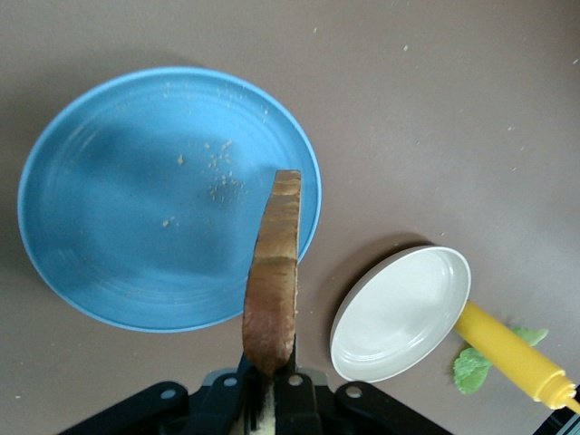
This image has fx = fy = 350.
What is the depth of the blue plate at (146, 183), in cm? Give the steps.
Physical span: about 19.3 cm
Edge pixels: (59, 295), (274, 99)
Apparent span = sqrt((274 - 59)^2 + (295 - 99)^2) = 291 px
Distance from the camera = focal length * physical span / apparent span = 350 * 19.3 / 291 = 23.2 cm
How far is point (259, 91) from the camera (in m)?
0.23
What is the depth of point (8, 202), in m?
0.22
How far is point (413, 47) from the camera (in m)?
0.29
